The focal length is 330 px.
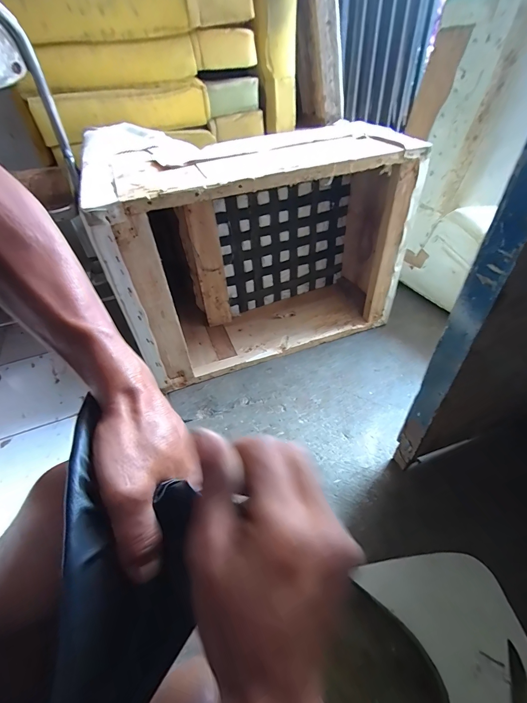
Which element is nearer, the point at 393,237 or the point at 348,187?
the point at 393,237

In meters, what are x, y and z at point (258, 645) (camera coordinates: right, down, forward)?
(-0.002, 0.130, 0.146)

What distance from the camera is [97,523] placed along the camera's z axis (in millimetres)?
188

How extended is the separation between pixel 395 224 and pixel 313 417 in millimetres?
521

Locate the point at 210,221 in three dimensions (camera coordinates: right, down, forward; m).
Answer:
(-0.134, -0.328, 0.829)

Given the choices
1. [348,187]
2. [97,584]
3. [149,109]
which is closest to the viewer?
[97,584]

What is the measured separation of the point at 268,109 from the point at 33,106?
0.77 metres

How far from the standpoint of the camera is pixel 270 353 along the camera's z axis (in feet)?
3.16

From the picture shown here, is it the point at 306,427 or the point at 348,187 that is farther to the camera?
the point at 348,187

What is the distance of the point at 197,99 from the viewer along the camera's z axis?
3.723 feet

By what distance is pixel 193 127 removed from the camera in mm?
1188

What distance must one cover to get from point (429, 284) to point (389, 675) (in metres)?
1.00

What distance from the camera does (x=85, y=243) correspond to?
1.32 meters

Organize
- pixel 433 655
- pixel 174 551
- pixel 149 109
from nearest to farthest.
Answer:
1. pixel 174 551
2. pixel 433 655
3. pixel 149 109

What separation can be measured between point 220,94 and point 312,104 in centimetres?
39.4

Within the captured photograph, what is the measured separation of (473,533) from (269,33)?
1540 millimetres

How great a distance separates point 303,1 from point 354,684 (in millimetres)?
1862

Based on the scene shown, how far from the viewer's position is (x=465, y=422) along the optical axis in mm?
631

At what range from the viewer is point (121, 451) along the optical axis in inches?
7.78

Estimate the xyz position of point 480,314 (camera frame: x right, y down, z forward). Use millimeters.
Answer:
(290, -49, 439)

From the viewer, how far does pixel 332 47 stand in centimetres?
119.7

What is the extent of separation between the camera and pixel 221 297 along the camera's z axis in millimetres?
982

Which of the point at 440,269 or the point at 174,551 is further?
the point at 440,269
